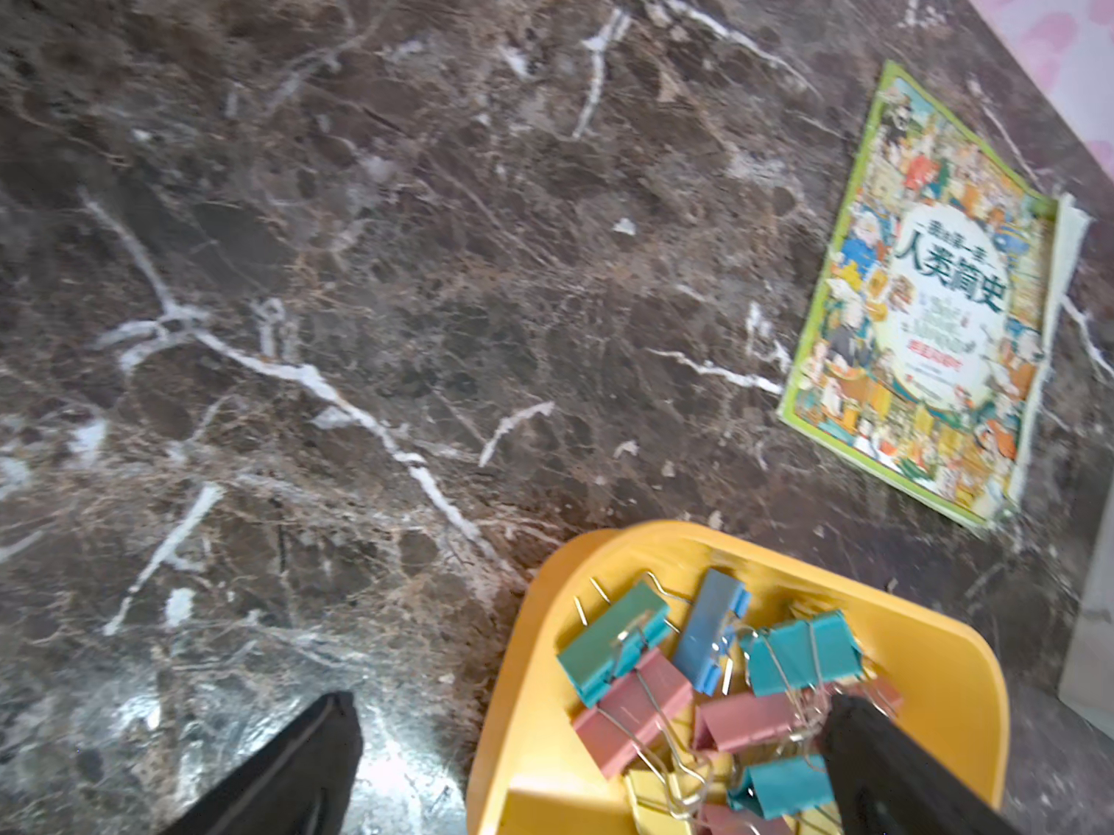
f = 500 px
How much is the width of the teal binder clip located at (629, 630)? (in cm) 2.6
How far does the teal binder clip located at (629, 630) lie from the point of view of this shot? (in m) 0.217
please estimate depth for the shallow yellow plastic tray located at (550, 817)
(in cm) 21.5
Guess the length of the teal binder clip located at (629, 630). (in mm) 51
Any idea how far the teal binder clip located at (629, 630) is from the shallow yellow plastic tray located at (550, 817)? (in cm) 8.3
